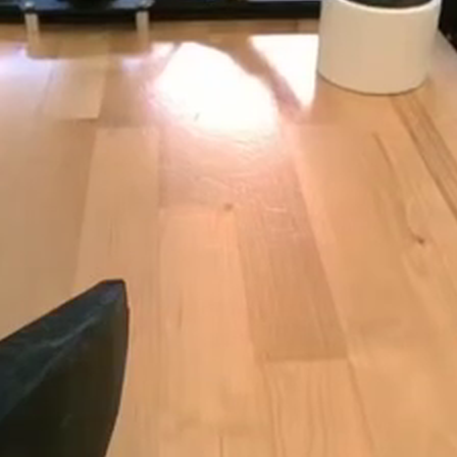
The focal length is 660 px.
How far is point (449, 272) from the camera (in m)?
0.384
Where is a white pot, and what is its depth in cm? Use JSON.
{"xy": [376, 27], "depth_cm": 52.1}
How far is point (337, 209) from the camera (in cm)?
42.9
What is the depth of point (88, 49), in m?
0.611
